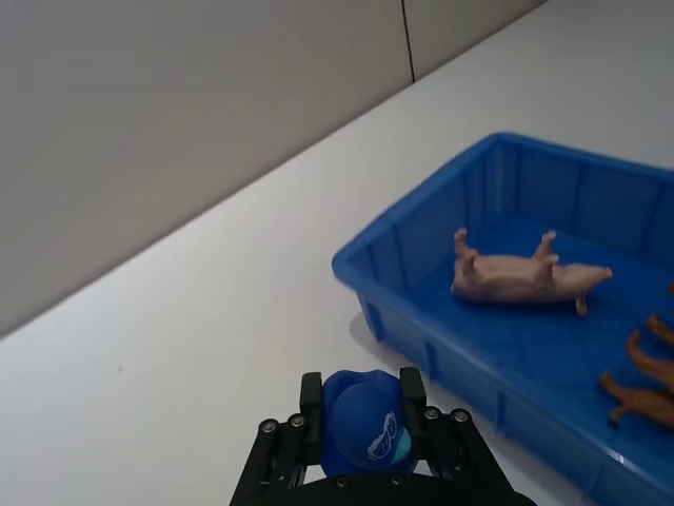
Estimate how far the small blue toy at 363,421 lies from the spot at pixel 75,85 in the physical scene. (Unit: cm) 37.7 centimeters
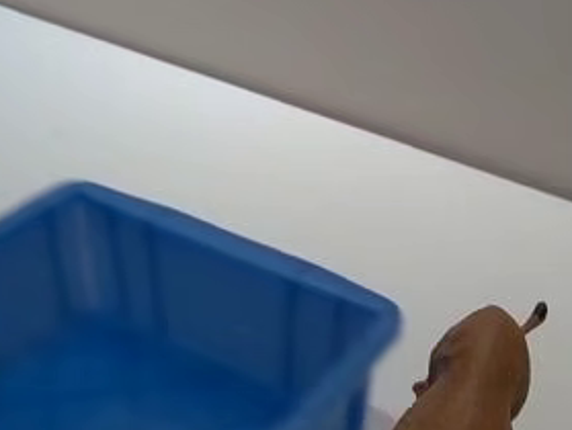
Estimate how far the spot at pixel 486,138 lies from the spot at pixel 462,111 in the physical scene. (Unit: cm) 2.6 centimeters
